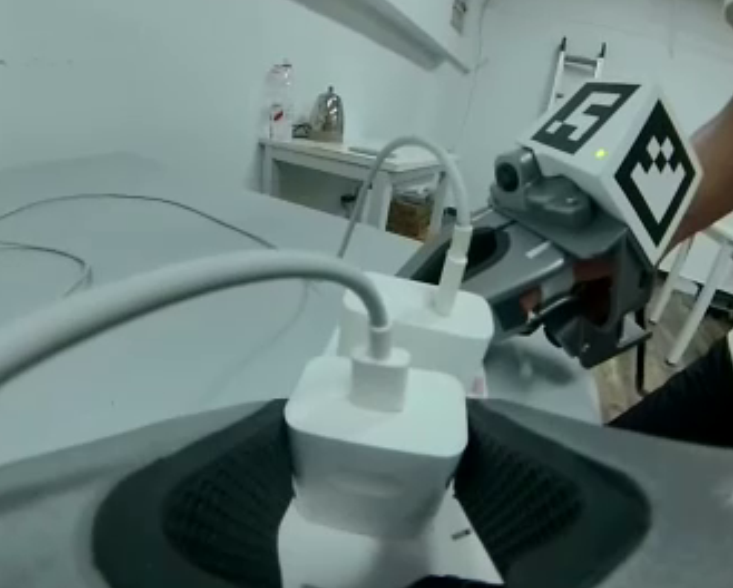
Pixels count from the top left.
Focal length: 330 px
Work out how far the surface at (437,413) is from the camera's viewpoint.
89 mm
Estimate the true distance between the charger located at (377,448) and the surface at (186,121).
1155 mm
Tell me how far into the scene the charger located at (377,448) sits, measured from the camera.
81 mm
how far apart the surface at (491,30) and the surface at (437,413)
3729 mm
So how far is the surface at (317,491) from the surface at (460,364)?
62 mm
How far into the scene is the surface at (491,30), counting from the camera?
2517 mm
camera to the surface at (460,364) distance pls
115 mm
